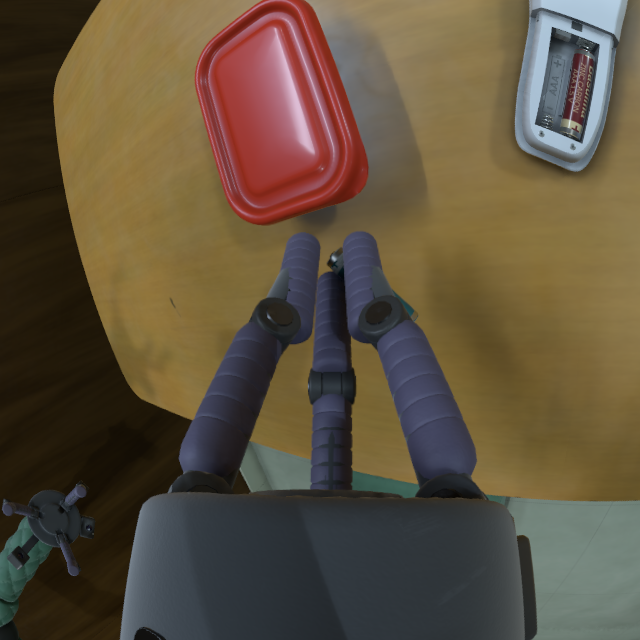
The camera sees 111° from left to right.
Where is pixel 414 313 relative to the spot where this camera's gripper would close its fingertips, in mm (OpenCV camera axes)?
(34, 15, 3)

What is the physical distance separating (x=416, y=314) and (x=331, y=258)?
0.137 ft

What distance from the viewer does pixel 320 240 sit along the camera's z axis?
0.20 meters

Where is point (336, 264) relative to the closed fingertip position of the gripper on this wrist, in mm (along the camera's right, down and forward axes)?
(2, -5, 5)

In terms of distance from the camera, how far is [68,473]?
622 millimetres

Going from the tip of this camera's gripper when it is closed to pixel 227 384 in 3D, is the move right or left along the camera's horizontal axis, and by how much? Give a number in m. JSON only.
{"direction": "left", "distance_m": 0.026}

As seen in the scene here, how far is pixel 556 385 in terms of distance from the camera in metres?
0.15

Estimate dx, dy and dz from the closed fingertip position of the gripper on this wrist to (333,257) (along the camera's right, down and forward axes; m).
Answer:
(0.001, -0.007, 0.004)

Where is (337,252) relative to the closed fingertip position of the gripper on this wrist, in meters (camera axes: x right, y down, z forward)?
(0.002, -0.010, 0.004)

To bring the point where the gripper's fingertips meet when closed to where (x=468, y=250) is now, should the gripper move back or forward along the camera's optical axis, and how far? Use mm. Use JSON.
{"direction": "forward", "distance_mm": 30}

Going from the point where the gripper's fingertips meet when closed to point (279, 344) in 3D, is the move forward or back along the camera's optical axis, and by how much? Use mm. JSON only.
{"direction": "back", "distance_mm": 40}

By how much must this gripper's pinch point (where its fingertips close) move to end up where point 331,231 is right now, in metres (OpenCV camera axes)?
(0.002, -0.036, 0.068)

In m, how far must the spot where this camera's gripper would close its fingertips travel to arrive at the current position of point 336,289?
0.007

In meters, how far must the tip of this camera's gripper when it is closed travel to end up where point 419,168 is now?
0.08

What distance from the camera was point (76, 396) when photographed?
26.48 inches

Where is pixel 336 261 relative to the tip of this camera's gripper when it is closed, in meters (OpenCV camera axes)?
(0.002, -0.006, 0.004)

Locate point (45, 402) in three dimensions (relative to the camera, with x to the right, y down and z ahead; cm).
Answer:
(-67.8, 20.4, 59.8)

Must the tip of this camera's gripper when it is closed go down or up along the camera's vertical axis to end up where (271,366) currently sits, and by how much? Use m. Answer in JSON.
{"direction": "down", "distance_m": 0.030}
